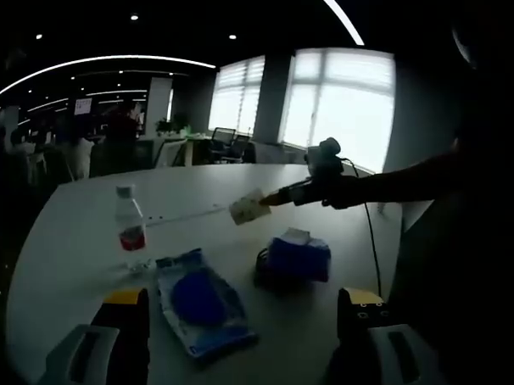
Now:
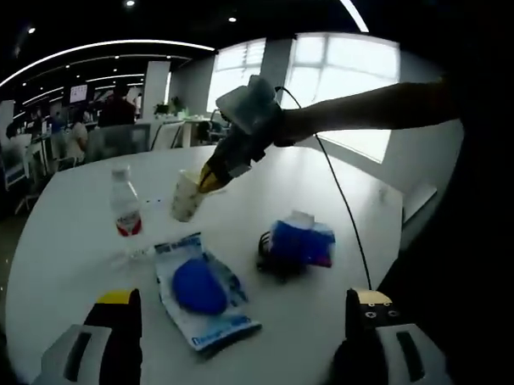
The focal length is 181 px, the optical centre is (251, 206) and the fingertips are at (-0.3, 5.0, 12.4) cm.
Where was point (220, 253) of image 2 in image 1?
[219, 268]
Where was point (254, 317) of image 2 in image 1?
[251, 328]
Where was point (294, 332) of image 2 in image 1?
[291, 343]
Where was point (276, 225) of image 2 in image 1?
[273, 242]
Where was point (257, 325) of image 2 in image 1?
[253, 335]
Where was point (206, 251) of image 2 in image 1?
[206, 266]
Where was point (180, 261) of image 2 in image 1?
[180, 275]
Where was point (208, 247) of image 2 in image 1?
[208, 262]
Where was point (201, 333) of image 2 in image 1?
[199, 343]
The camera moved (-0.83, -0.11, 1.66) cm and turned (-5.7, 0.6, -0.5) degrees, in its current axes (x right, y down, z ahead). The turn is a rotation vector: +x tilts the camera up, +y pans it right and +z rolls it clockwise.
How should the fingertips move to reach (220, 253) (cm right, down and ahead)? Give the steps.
Same point in image 1: (219, 268)
Lens distortion: small
With the camera's turn undone = (219, 268) rotated by (5.7, -0.6, 0.5) degrees = (218, 248)
Disparity in y = 248 - 253 = -5 px, too small to triangulate
Depth by eye ~ 34.2 cm
Right of the camera ~ -6.2 cm
Down from the camera ~ 9.4 cm
Offset = (right, down, depth) - fingertips = (-6.2, 9.4, 34.2) - (-0.3, 5.0, 12.4) = (-5.9, 4.4, 21.8) cm
Between the fingers? no
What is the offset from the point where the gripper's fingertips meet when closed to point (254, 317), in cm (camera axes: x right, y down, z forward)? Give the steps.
Same point in image 1: (251, 328)
Lens distortion: too large to triangulate
Depth by eye ~ 23.8 cm
Right of the camera ~ 0.5 cm
Down from the camera ~ 17.1 cm
Offset = (right, down, depth) - fingertips = (0.5, 17.1, 23.8) - (-0.3, 5.0, 12.4) = (0.8, 12.1, 11.4) cm
Between the fingers? no
